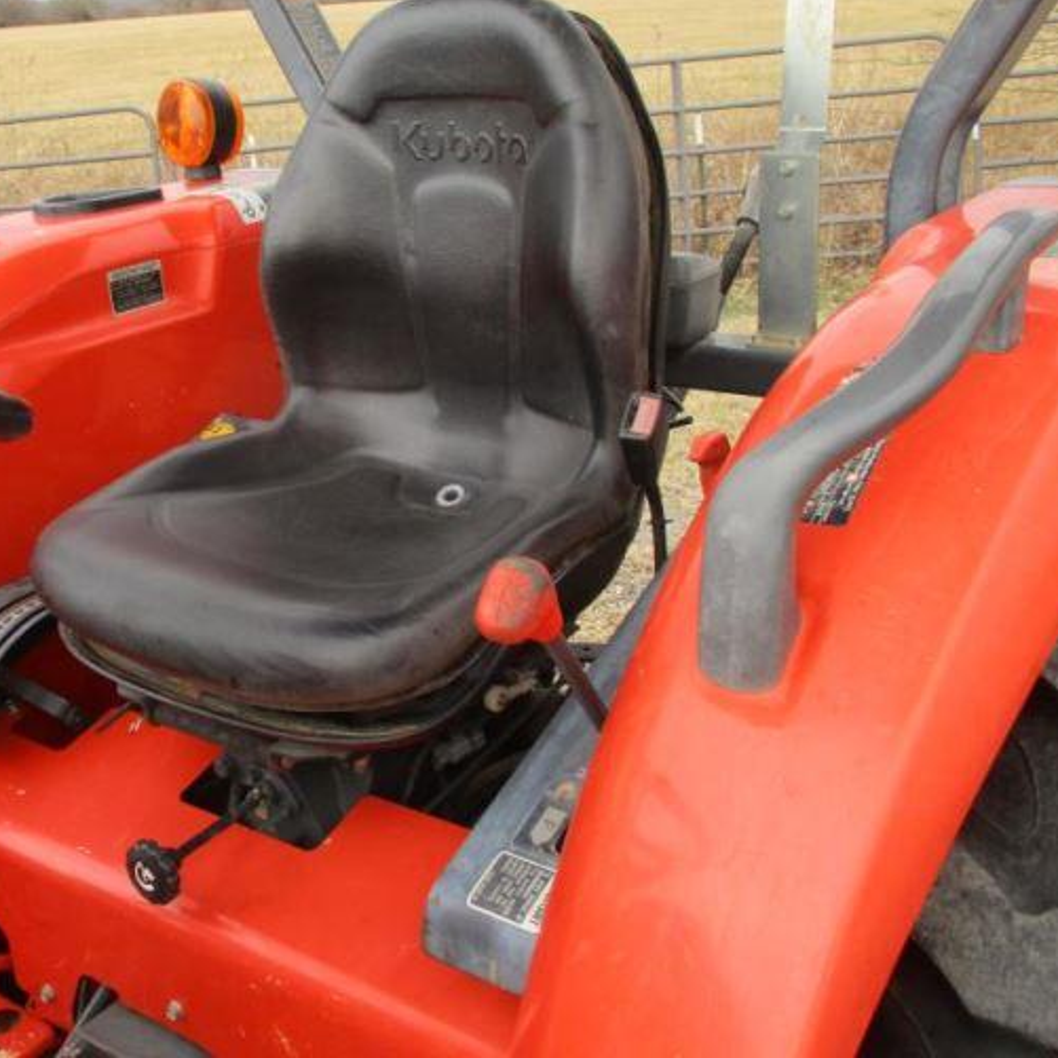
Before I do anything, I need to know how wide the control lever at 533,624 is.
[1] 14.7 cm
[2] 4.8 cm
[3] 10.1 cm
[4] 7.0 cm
2
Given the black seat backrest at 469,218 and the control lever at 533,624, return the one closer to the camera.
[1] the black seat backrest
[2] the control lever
2
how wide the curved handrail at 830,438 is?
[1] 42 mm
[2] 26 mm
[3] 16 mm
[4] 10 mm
1
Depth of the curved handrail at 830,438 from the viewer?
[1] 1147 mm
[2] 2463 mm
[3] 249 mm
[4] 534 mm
1
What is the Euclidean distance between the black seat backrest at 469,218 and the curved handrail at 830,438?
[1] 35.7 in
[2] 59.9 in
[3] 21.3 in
1
